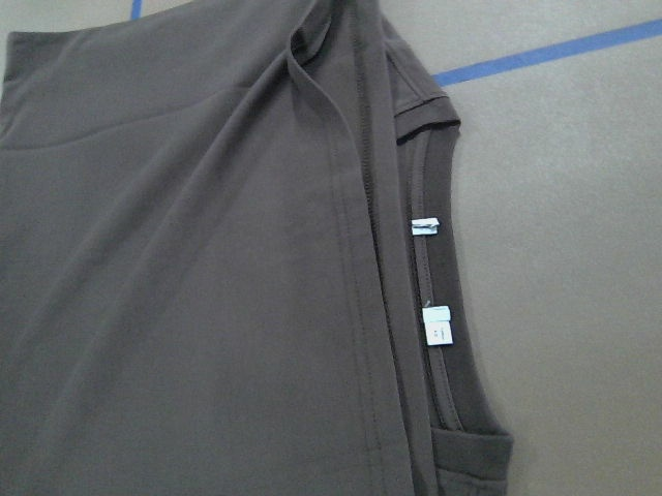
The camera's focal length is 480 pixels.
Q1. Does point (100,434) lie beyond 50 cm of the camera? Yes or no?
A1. no

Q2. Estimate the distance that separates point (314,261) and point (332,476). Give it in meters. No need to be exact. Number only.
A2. 0.11

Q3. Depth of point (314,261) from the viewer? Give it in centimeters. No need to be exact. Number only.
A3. 28

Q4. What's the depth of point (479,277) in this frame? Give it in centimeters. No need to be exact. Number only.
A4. 25

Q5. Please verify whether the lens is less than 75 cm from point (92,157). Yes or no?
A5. yes

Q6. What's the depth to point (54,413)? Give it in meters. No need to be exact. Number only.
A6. 0.30

